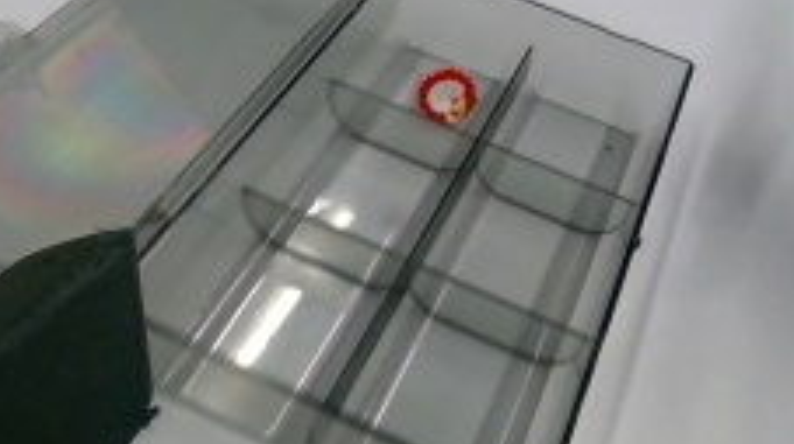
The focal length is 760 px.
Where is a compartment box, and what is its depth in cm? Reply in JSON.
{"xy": [424, 302], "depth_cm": 24.9}
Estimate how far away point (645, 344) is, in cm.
26.1
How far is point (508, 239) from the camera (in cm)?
27.8
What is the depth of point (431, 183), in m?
0.288
